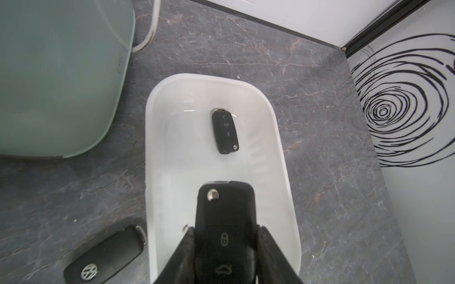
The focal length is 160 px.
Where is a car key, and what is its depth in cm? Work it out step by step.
Pixel: (225, 228)
Edges: (194, 232), (256, 232)
Apparent size = 256 - 194 = 62 px
Physical size ≈ 3.2 cm
Depth = focal length * physical size / apparent size = 160 * 3.2 / 62 = 8.3 cm
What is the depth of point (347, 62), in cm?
47.8
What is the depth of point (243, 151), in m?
0.262
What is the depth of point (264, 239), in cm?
7.9
